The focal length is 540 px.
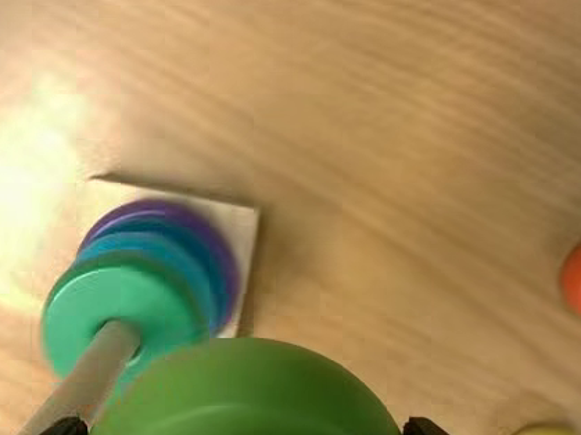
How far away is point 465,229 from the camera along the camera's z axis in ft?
0.931

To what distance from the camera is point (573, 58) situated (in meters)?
0.270

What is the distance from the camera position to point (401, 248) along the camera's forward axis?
28.4cm

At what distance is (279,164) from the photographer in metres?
0.273

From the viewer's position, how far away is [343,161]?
27.4 centimetres

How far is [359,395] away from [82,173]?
22.6 centimetres

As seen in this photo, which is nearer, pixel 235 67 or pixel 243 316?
pixel 235 67

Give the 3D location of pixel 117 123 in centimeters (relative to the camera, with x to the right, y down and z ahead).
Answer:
(-8.6, -4.7, 26.5)

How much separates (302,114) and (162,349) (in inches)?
5.43

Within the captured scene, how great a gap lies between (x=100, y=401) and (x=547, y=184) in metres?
0.238

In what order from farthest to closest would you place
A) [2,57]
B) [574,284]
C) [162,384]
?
[574,284]
[2,57]
[162,384]

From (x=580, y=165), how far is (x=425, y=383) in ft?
0.451

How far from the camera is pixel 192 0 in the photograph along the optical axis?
256 mm

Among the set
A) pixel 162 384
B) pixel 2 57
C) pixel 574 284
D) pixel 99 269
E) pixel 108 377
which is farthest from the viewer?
pixel 574 284

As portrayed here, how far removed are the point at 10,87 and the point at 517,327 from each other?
290 millimetres

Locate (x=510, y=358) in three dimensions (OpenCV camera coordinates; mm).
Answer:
(120, 77, 299)

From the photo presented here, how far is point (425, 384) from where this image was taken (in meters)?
0.299

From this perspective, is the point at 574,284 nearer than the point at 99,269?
No

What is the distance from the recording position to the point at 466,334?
0.295m

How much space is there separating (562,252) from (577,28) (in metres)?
0.109

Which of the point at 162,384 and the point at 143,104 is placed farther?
the point at 143,104

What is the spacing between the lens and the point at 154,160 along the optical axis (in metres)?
0.269

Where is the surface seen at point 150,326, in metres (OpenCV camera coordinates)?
(-0.049, 0.038, 0.182)
